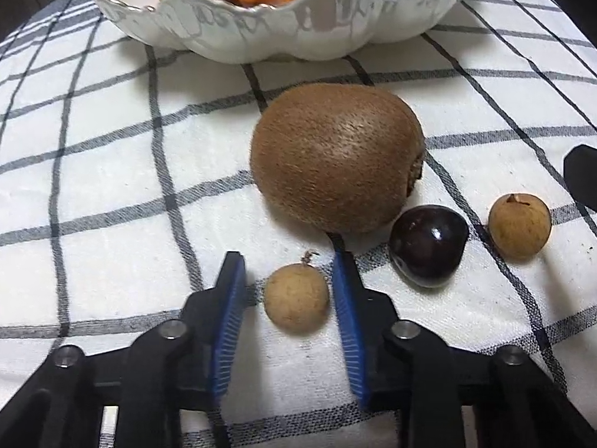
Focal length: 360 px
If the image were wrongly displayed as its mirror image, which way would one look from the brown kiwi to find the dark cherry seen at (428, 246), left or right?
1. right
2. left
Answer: 2.
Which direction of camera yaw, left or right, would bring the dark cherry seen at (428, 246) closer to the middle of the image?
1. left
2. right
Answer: 2.
